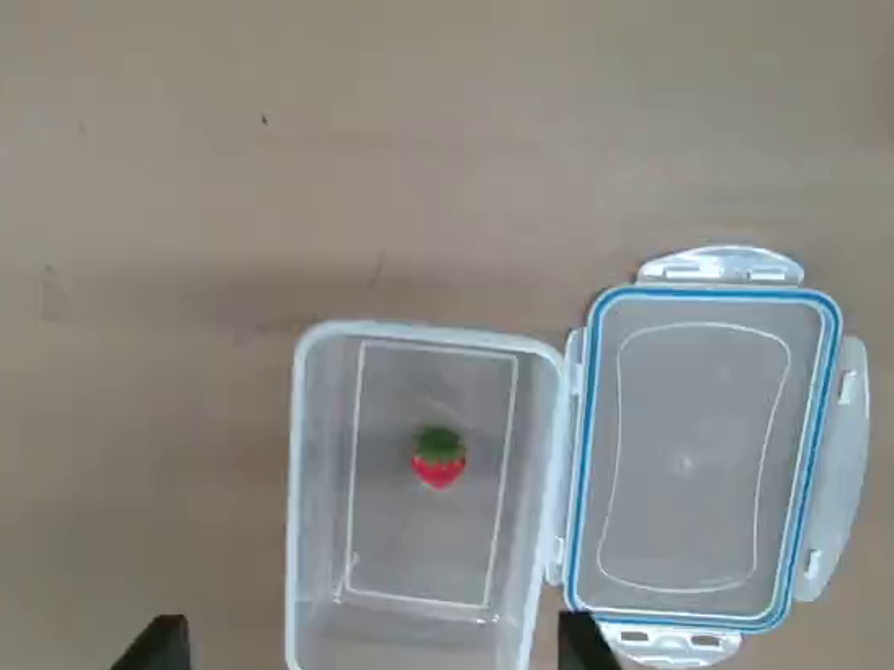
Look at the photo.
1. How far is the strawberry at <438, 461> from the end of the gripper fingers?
19.4 cm
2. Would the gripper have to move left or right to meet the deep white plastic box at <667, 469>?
right
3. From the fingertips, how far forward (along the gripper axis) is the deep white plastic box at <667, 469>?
20.3 cm
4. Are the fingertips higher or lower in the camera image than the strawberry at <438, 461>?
lower
